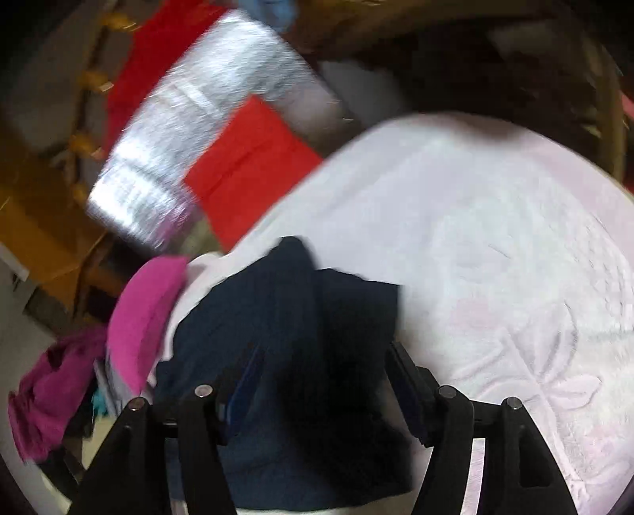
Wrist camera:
[request] how far away is pixel (246, 315) from the camera in this shot
Roughly is fine.
[reply] about 28 cm
[request] Okay, pixel (233, 245) versus pixel (466, 459): which one's closer to the camera?
[reply] pixel (466, 459)
[request] How far does the camera sit from pixel (207, 288)? Roughly is fine.
[reply] about 56 cm
[request] Can you tell how far pixel (302, 296) is from the camera? Roughly is fine.
[reply] about 25 cm
[request] In this photo, does pixel (170, 322) lie less than 40 cm from the point the shot was taken from?
[reply] no
[request] Tell me how far into the scene pixel (432, 209) sits, measured from the camera. Roughly is fine.
[reply] about 26 cm
[request] How long would a straight line from pixel (207, 288) to pixel (302, 296) be? Roughly is fine.
[reply] about 41 cm
